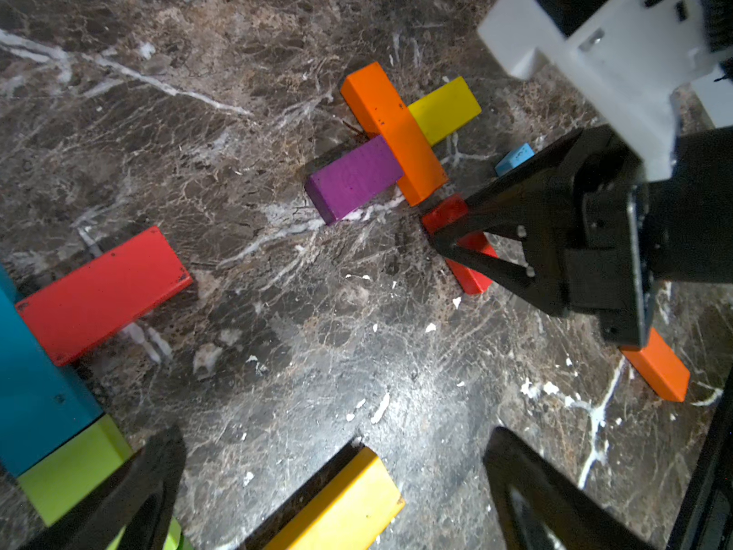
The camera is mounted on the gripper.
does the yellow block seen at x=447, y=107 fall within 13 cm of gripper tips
no

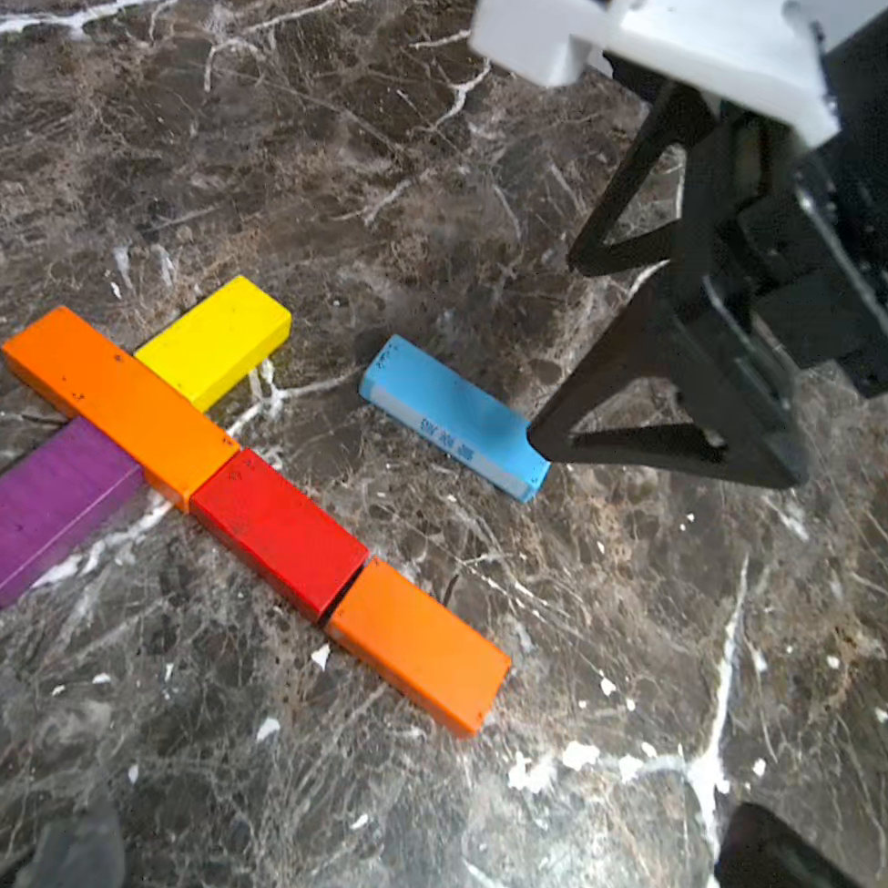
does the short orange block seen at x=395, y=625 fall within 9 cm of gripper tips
no

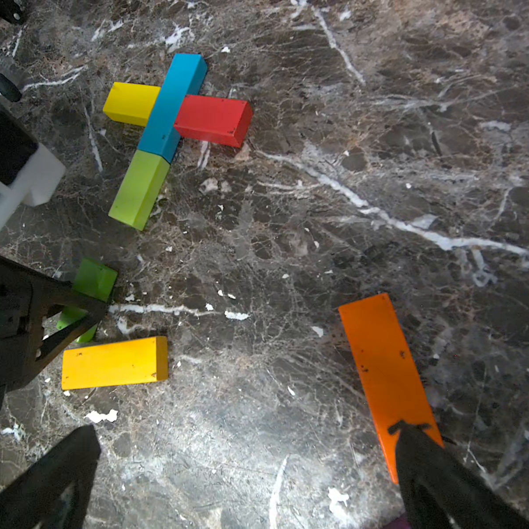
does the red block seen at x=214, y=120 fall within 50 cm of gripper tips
yes

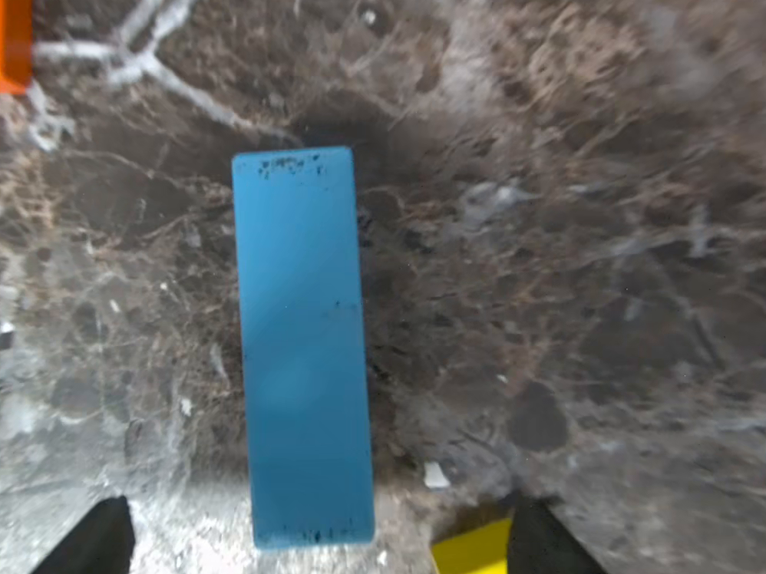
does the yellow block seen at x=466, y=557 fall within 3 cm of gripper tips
no

